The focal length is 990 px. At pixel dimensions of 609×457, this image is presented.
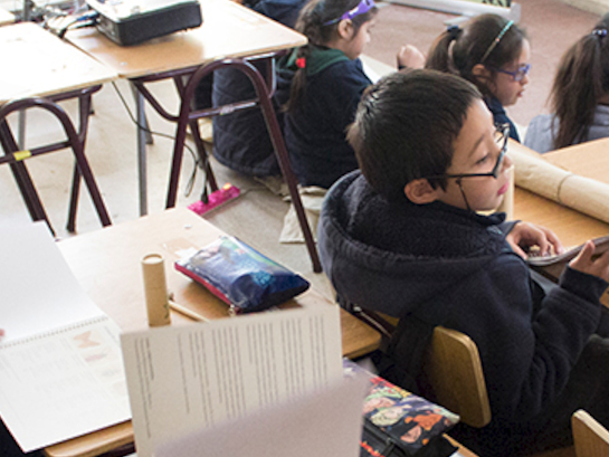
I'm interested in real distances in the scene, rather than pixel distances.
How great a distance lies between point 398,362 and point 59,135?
3.08 meters

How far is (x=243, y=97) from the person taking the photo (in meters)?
3.39

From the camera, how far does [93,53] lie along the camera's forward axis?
315cm

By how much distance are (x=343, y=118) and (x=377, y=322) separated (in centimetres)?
150

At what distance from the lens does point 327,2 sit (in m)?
3.11

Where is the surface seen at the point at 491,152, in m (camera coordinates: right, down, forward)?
(0.33, -0.13, 1.73)

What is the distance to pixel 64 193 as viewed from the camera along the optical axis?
3.82 m

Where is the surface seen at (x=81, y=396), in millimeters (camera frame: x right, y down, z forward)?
(-338, 255, 1513)

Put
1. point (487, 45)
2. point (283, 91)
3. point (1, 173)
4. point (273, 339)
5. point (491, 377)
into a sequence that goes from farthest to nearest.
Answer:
point (1, 173) → point (283, 91) → point (487, 45) → point (491, 377) → point (273, 339)

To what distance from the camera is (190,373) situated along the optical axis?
0.95 m

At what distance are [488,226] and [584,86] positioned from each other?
122 cm

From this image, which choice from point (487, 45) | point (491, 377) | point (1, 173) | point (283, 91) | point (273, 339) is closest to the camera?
point (273, 339)

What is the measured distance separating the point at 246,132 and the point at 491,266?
81.8 inches

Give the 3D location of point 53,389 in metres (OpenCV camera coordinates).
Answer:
(-0.38, 0.25, 1.53)

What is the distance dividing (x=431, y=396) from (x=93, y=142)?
2.95m

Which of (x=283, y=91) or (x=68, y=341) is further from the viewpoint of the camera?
(x=283, y=91)

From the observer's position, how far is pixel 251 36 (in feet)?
10.7

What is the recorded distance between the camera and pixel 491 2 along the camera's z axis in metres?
5.45

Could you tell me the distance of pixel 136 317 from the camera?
5.69ft

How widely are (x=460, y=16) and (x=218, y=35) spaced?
8.55 ft

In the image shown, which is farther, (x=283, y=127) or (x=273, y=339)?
(x=283, y=127)

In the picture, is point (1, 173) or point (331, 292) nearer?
point (331, 292)

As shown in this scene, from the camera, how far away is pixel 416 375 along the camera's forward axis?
1.59m
